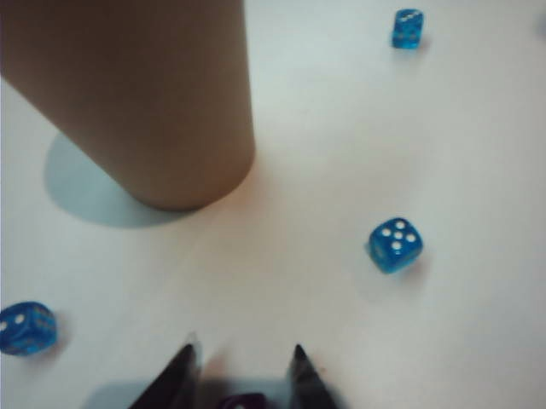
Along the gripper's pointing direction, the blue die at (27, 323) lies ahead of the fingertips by 1.3 cm.
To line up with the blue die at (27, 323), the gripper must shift left.
